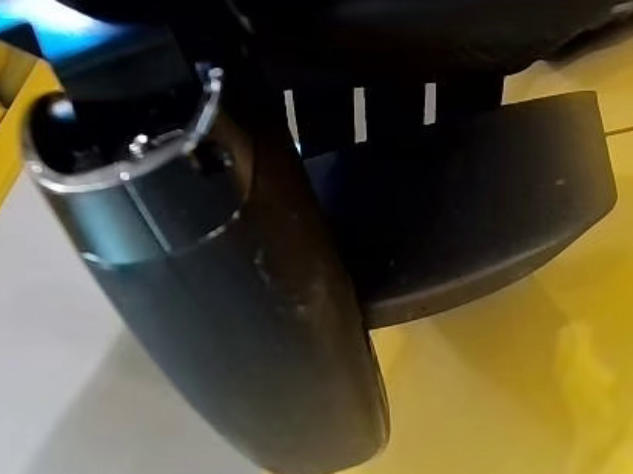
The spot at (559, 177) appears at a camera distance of 8.5 cm.
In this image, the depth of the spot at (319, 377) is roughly 7.1 cm.
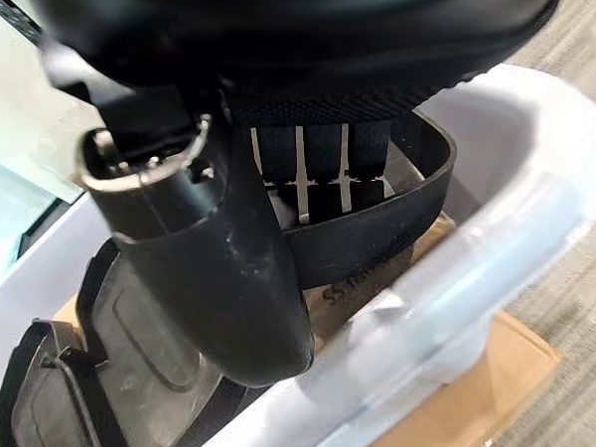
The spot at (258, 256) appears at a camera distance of 6.4 cm.
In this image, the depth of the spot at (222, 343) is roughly 7.2 cm.
